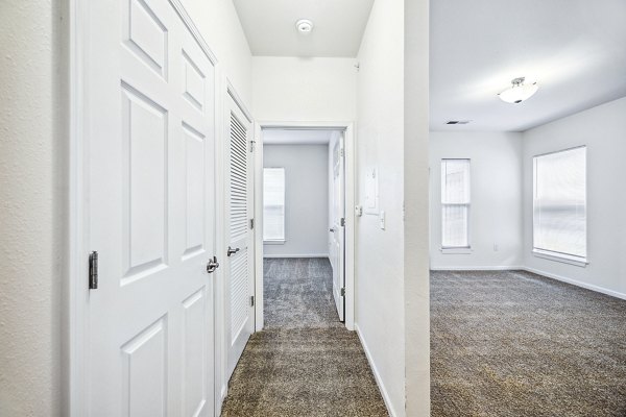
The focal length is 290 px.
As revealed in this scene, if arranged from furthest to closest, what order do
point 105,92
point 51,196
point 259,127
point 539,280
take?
point 539,280 → point 259,127 → point 105,92 → point 51,196

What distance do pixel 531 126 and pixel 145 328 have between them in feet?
20.6

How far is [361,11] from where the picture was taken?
7.02 ft

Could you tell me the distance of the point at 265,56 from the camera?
2713 millimetres

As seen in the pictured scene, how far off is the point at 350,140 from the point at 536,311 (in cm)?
299

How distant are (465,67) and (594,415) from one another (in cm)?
297

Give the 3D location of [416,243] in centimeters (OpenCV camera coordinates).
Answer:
(48, 16, 132)

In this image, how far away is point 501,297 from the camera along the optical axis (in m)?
3.82

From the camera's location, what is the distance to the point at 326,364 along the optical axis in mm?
2148

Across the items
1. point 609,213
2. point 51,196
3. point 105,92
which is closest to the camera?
point 51,196

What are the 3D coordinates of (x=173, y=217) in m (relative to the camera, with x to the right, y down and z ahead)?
(-0.55, 0.04, 1.13)

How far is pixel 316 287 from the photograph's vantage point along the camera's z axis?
165 inches

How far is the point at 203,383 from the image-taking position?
1.44m

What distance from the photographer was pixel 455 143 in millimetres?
5355

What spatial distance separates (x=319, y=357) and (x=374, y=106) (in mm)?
1937

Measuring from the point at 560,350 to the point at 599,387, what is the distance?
518mm

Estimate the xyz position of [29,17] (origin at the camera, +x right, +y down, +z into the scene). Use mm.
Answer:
(-563, -380, 566)

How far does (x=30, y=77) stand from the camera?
567 mm

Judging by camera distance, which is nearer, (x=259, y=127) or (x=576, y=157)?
(x=259, y=127)

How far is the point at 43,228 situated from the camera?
0.60 meters

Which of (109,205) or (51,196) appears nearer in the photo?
(51,196)

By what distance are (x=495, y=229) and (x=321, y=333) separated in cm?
437

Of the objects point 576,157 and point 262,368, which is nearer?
point 262,368
